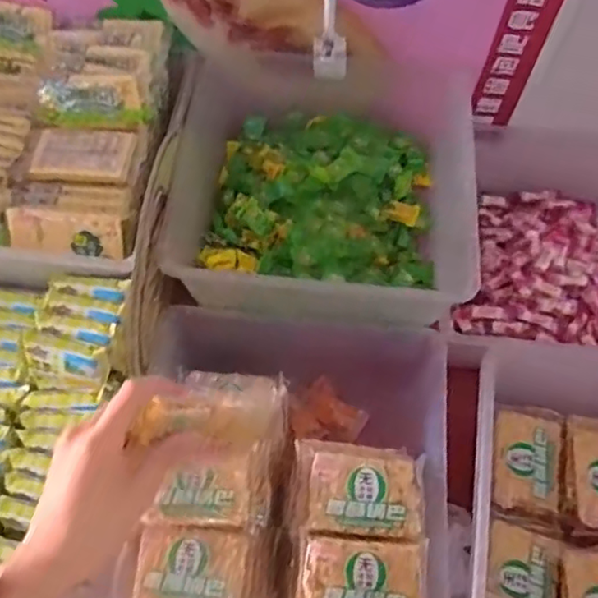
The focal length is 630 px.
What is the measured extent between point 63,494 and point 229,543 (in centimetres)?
18.9

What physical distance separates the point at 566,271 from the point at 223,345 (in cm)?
42.7

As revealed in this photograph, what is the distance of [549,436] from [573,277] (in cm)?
20.5

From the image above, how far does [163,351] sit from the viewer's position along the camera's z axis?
65.7 cm

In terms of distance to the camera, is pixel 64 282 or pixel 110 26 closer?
pixel 64 282

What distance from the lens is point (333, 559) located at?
537 mm

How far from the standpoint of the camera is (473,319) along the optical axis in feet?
2.521

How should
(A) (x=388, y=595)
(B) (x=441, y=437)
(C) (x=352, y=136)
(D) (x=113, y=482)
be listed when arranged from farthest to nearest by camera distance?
(C) (x=352, y=136) > (B) (x=441, y=437) > (A) (x=388, y=595) > (D) (x=113, y=482)

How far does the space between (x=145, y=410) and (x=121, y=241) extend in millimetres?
235

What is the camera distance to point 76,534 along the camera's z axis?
1.314 feet

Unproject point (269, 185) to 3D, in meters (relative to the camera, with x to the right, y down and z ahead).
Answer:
(-0.035, -0.132, 0.729)

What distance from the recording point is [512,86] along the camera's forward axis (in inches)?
29.11

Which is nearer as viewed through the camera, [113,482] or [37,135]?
[113,482]

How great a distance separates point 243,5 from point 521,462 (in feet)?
1.823

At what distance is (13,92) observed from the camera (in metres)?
0.714

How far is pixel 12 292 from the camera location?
26.42 inches

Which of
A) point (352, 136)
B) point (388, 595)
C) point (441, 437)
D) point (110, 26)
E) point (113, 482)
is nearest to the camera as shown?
point (113, 482)

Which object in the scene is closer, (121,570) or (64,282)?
(121,570)

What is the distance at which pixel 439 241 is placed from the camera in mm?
701

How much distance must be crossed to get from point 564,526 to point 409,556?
18.8cm

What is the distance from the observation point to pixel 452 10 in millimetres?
652

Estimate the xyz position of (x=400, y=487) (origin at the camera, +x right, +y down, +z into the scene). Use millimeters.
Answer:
(93, 172, 573)

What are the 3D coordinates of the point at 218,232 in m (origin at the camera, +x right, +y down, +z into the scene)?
(-0.095, -0.078, 0.740)
